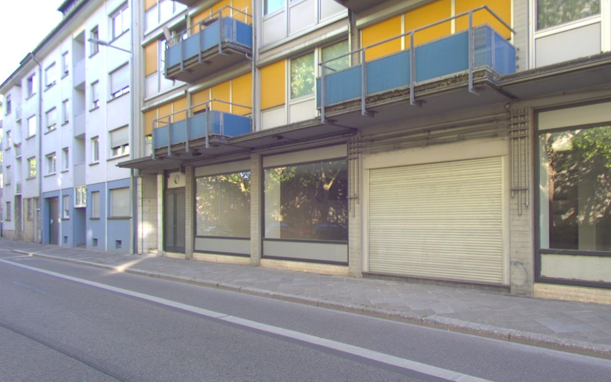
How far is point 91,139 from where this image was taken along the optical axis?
2376 centimetres

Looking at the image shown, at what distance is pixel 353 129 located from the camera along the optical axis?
412 inches

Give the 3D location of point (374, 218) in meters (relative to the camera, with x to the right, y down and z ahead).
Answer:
(1.65, 0.65, 10.17)

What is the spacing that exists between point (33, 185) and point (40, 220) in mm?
3002

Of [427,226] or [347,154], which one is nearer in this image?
[427,226]

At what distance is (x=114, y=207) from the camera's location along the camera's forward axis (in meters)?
21.6

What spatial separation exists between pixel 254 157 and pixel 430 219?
6.31 metres

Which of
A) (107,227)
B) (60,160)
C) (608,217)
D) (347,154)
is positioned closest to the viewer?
(347,154)

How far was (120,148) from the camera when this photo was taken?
69.5 ft

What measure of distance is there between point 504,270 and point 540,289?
0.72 metres

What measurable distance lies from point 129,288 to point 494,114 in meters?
9.16

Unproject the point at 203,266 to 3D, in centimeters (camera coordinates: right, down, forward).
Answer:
(-326, 239, 1412)

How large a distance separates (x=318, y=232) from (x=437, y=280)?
1201 centimetres

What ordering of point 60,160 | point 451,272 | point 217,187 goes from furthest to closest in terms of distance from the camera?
point 60,160 > point 217,187 > point 451,272

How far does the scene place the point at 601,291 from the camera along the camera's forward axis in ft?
21.9

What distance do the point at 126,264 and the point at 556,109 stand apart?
14552 millimetres

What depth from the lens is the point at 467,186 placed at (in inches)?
335

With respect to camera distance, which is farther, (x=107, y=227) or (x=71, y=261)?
(x=107, y=227)

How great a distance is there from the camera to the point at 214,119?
497 inches

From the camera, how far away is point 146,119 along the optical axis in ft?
63.0

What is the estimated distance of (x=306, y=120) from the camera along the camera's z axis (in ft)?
34.2

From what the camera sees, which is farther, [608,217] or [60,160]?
[60,160]

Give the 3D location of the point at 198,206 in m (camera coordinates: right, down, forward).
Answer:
(-3.94, 0.58, 16.31)
